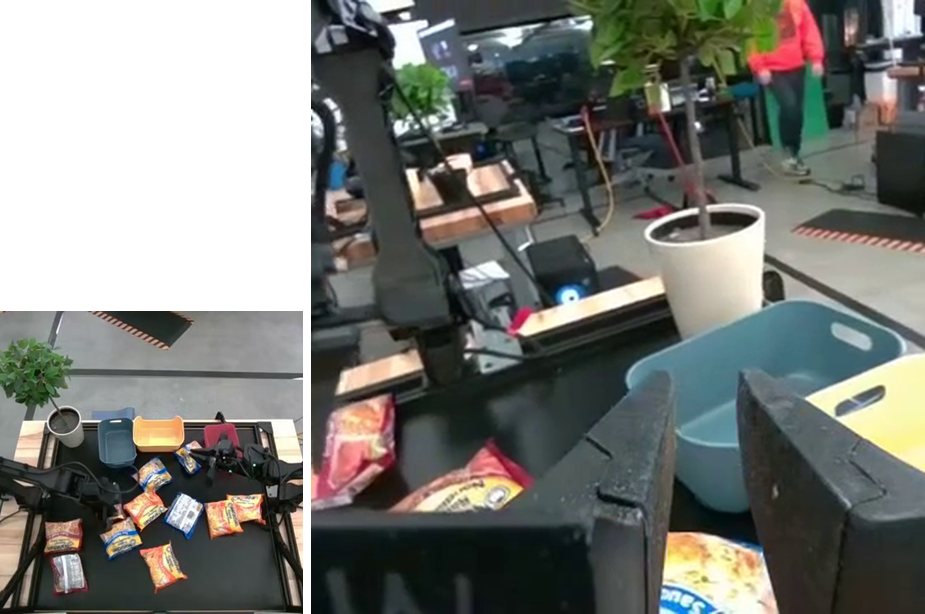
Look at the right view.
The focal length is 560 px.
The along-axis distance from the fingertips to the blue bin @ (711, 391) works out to 36 centimeters.
